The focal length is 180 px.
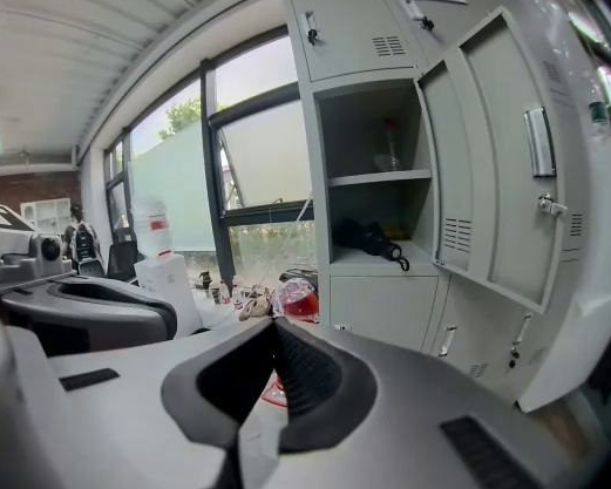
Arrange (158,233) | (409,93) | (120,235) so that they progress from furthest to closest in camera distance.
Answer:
1. (120,235)
2. (158,233)
3. (409,93)

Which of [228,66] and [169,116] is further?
[169,116]

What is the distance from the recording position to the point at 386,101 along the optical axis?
1.323 ft

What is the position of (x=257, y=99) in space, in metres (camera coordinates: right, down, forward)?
(-0.322, -1.066, 1.022)

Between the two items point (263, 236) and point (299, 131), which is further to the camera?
point (263, 236)

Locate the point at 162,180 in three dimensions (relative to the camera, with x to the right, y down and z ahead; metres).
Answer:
(-1.539, -0.687, 1.469)

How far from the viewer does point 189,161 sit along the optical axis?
1333 mm

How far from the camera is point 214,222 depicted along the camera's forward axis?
130.4 cm

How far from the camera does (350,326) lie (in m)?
0.459

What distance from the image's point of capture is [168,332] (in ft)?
0.252

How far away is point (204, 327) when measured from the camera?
126.4 cm

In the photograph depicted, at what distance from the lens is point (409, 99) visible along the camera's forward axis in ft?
1.223

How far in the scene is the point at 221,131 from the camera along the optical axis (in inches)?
47.60

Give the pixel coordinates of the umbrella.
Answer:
(372, 240)

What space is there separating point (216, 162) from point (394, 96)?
1.326 metres

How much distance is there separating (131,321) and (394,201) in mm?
836

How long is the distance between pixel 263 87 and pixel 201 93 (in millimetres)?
576

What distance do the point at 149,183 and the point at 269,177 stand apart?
1.605 m
